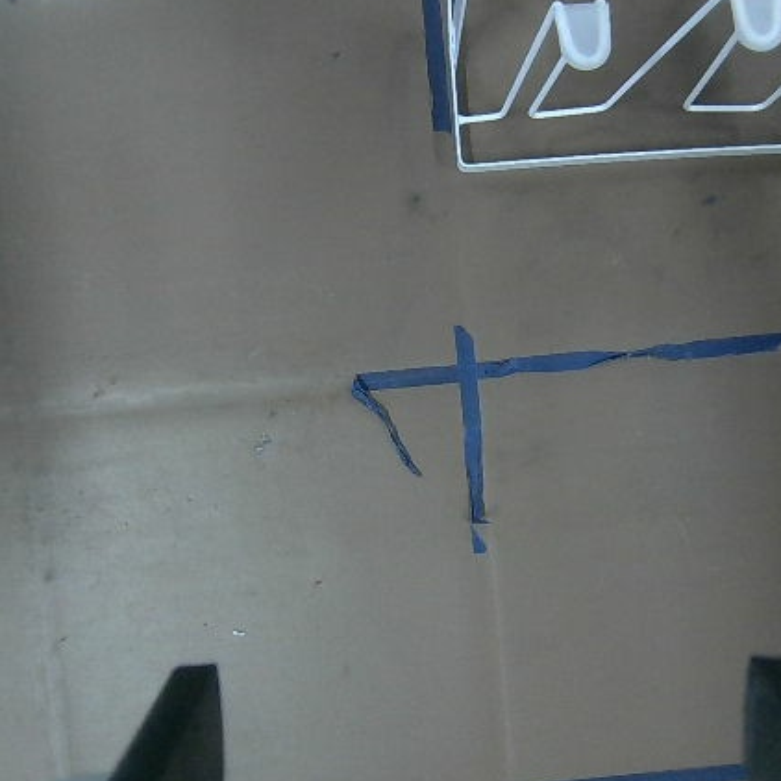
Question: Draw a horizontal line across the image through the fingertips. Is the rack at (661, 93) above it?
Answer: Yes.

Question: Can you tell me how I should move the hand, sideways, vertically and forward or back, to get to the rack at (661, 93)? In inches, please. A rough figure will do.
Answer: Shift 5 inches right, 7 inches up and 13 inches forward.

